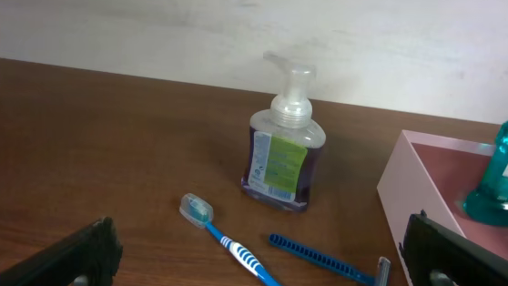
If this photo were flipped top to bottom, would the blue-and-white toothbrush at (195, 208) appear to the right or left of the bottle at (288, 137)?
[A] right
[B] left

B

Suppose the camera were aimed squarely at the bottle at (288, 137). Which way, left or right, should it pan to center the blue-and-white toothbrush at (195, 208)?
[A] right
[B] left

B

